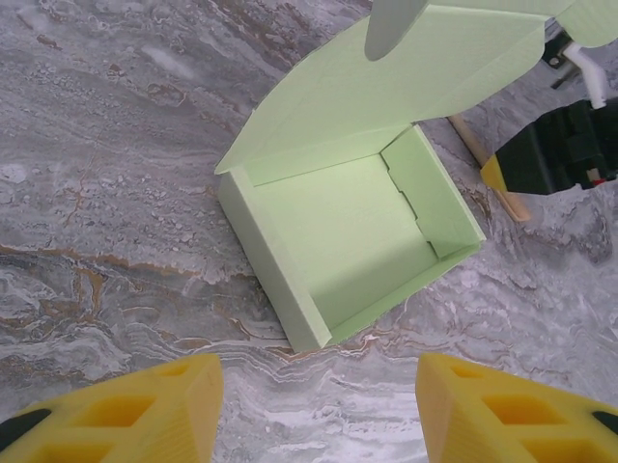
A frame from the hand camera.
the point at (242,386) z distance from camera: 19.1 cm
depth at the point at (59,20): 21.3 cm
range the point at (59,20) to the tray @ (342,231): 20.8 cm
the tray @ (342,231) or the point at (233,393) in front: The point at (233,393)
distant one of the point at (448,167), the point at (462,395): The point at (448,167)
